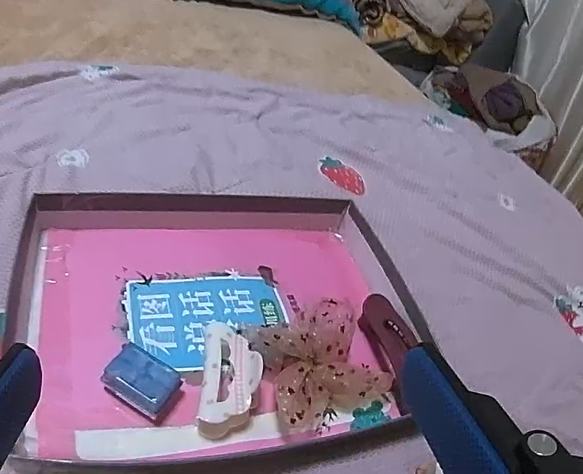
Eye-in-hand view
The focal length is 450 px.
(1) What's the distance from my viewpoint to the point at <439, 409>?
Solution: 96mm.
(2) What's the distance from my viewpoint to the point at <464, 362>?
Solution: 372mm.
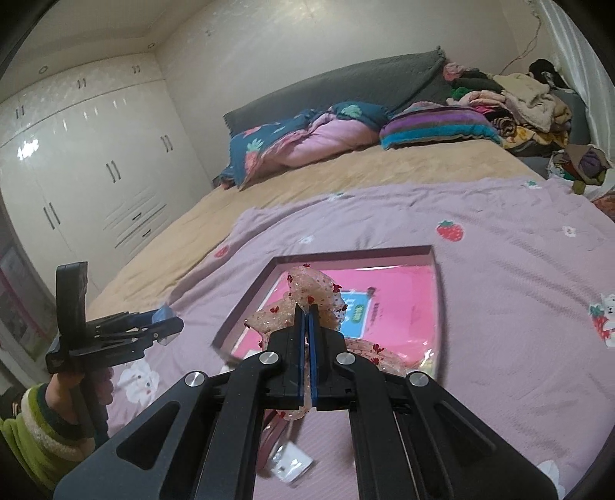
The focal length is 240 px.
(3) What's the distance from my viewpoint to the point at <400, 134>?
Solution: 969mm.
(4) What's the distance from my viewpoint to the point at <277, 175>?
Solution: 1330mm.
